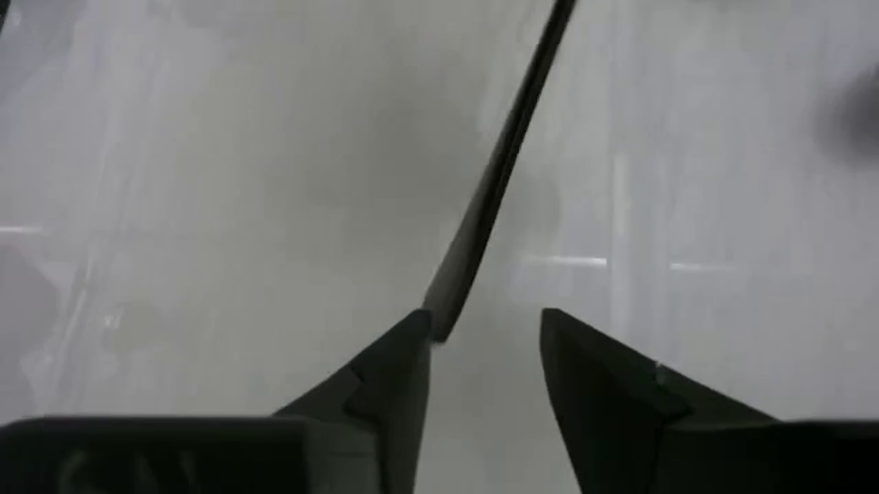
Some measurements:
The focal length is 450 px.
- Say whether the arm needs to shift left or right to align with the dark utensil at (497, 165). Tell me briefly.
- Right, judging by the image.
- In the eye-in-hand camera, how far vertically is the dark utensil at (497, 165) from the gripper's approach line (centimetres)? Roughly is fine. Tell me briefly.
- Shift 2cm up to line up.
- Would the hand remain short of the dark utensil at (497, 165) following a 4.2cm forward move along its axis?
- Yes.
